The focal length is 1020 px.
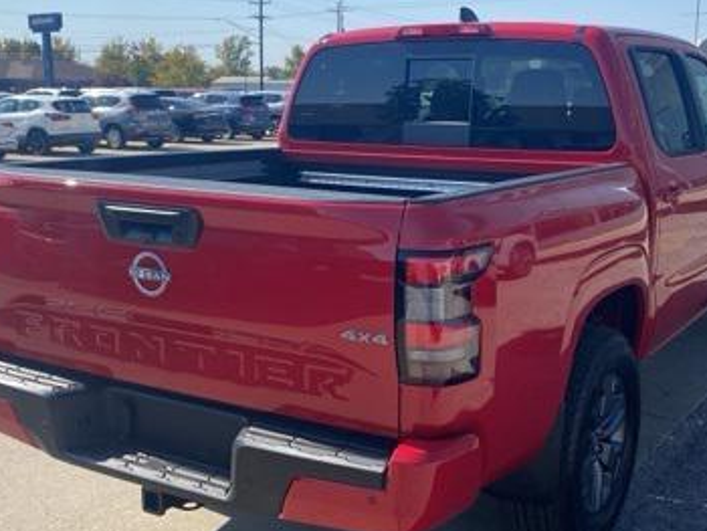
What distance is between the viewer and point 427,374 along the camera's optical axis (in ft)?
9.06

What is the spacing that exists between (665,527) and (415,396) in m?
1.87

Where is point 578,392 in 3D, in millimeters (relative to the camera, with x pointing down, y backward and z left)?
(447, -3549, -791)

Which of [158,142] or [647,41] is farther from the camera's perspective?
[158,142]

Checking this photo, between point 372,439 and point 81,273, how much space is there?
118 cm

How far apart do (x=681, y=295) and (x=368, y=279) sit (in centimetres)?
269

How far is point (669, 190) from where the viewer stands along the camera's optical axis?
4523 millimetres

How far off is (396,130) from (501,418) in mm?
2135

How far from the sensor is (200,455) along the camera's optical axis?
10.6ft

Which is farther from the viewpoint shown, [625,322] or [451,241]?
[625,322]

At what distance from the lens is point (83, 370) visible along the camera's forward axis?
352cm

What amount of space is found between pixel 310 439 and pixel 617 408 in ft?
5.05

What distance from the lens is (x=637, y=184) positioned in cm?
417

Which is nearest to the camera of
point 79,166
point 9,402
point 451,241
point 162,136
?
point 451,241

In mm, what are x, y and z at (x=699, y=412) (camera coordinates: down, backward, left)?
(806, -5509, -1893)

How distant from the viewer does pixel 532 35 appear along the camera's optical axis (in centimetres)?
446

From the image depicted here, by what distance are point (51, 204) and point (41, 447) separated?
838mm

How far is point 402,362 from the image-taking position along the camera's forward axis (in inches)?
109

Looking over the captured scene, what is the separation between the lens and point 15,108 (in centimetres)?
2684

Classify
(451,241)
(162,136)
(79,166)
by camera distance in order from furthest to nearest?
(162,136), (79,166), (451,241)

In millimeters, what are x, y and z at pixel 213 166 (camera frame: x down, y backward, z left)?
(-469, -4836, 666)

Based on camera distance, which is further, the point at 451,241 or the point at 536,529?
the point at 536,529

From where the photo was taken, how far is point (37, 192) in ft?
11.5
